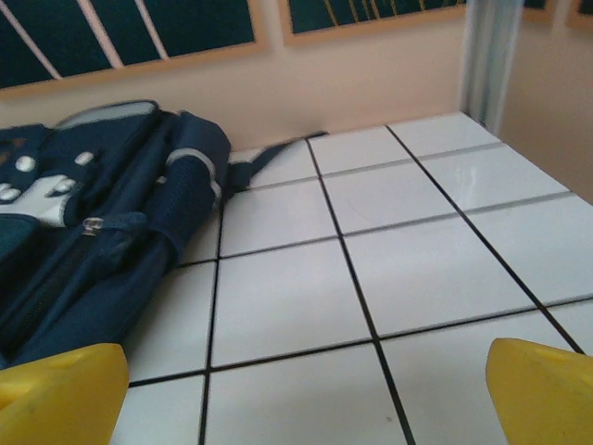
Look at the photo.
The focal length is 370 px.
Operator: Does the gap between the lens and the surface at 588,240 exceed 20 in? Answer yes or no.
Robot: No.
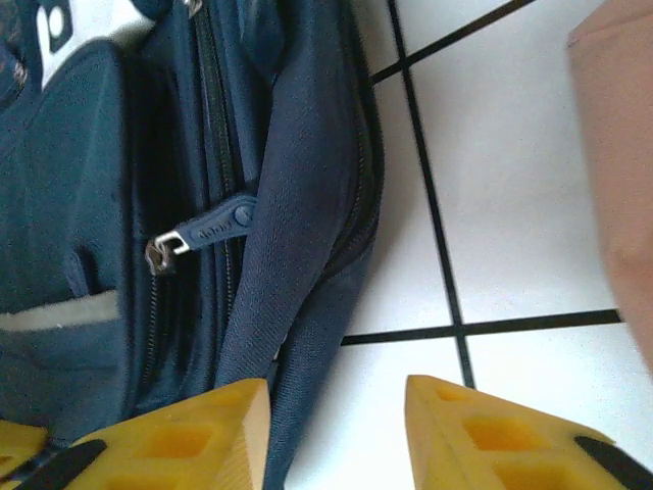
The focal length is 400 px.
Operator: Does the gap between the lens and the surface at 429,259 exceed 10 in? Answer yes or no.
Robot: No.
